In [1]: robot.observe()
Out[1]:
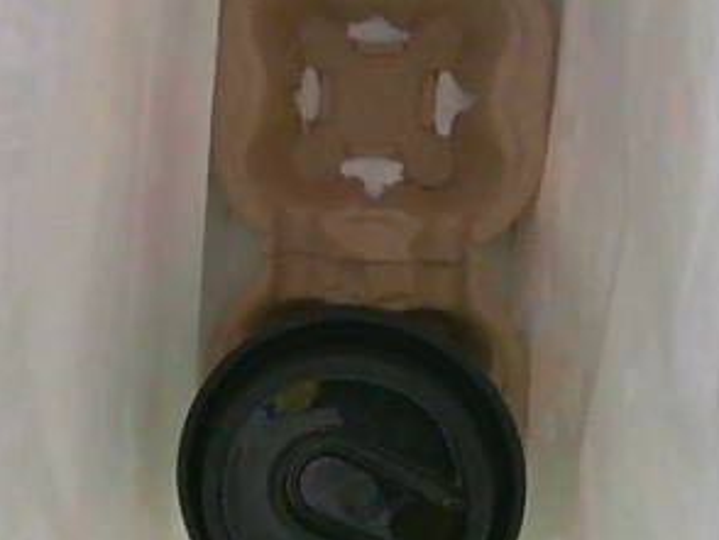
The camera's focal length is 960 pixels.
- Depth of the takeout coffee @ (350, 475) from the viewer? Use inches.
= 9.4
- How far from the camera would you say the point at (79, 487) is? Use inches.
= 8.3
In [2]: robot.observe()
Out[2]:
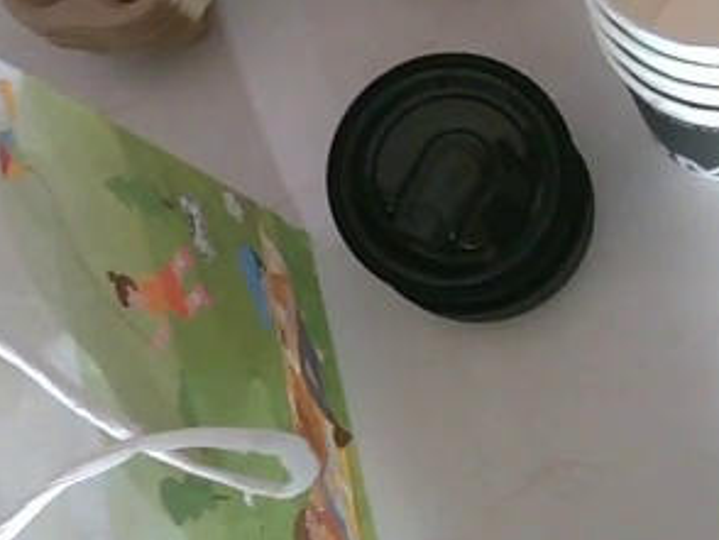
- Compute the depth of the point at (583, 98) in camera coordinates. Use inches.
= 16.4
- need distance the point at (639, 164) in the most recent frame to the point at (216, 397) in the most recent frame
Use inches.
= 8.2
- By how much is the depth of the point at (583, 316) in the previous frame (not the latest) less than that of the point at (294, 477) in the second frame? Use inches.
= 2.1
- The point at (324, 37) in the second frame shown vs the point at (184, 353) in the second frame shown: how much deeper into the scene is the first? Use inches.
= 7.1
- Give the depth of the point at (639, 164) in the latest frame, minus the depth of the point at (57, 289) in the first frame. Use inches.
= 8.4
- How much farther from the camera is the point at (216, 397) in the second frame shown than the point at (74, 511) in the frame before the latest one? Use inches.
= 3.3
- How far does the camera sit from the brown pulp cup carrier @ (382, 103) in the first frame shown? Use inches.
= 13.8
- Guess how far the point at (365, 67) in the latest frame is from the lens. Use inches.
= 17.8
